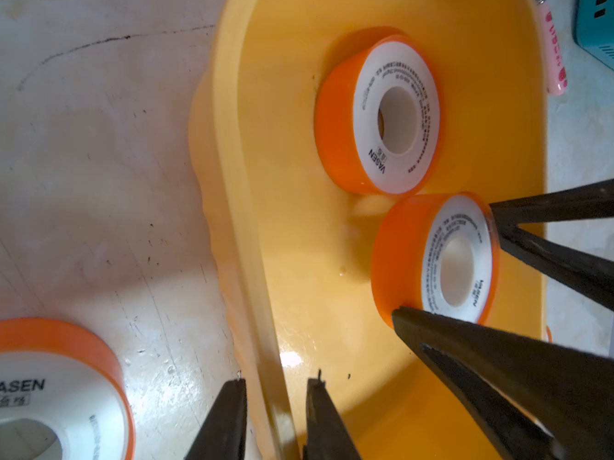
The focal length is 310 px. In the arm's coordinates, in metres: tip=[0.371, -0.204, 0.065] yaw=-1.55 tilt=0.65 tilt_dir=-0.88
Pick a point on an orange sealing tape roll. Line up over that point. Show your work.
Orange sealing tape roll: at (437, 252)
Spot straight below the gripper: (268, 400)
Gap right in the image: about 0.086 m
Gap up in the image: about 0.036 m
Image right, in the arm's axes = (cos(yaw), sin(yaw)) = (cos(-1.55), sin(-1.55)) = (0.021, -1.000)
Image up, in the arm's axes = (-sin(yaw), cos(yaw)) = (1.000, 0.021)
Move = gap right * image right + gap up * image up = 0.086 * (0.021, -1.000) + 0.036 * (1.000, 0.021) = (0.038, -0.085) m
Target = tip + move = (0.371, -0.204) + (0.038, -0.085) = (0.409, -0.289) m
Distance to move = sqrt(0.038^2 + (-0.085)^2) = 0.093 m
Lined up already (within 0.02 m)? 0.093 >= 0.02, so no
